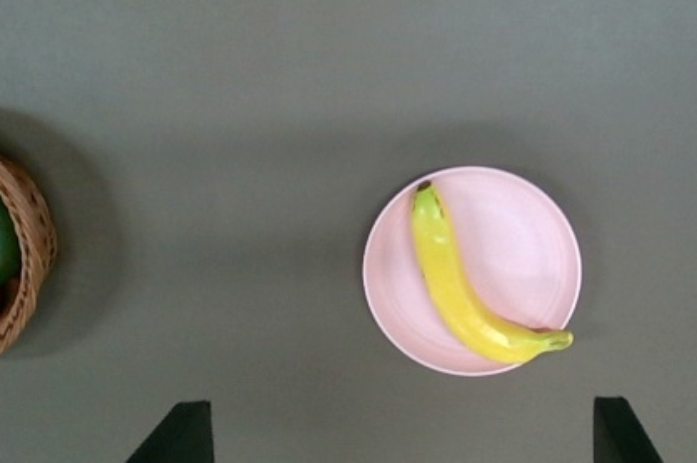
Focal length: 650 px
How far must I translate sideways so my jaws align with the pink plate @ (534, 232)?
9.6cm to the right.

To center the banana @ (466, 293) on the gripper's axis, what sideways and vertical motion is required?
3.2cm to the right, 9.2cm down.

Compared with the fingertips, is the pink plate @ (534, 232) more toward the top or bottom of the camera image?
Top.

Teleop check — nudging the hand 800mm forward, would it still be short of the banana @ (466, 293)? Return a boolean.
False

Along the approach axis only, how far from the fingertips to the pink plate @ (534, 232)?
Roughly 42.5cm.

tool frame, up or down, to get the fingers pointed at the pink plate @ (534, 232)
Down.

